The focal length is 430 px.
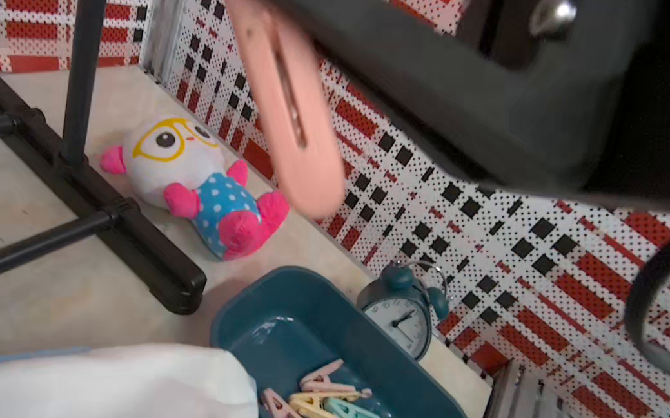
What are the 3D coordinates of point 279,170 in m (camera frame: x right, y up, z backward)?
(-0.012, 0.007, -0.092)

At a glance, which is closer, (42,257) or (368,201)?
(42,257)

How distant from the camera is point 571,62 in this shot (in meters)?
0.077

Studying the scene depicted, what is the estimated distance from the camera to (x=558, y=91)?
0.255 ft

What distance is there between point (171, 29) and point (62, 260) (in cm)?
48.3

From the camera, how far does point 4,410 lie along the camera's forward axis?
16.1 cm

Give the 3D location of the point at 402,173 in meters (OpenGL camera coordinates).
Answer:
(0.091, 0.044, -0.635)

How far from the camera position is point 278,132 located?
0.297 feet

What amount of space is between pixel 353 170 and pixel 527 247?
0.253 m

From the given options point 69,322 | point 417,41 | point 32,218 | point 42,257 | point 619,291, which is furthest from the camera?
point 619,291

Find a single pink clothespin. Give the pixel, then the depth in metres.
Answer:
(289, 118), 0.091 metres

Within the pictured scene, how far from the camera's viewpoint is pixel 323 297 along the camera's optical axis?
450mm

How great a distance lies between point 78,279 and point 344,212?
407 mm

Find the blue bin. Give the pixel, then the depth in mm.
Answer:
(261, 318), 434 mm

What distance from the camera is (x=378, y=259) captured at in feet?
2.253

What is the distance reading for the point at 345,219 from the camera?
696 mm

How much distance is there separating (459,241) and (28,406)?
0.548 metres

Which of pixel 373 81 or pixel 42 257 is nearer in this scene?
pixel 373 81

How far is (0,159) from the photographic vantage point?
0.430 metres
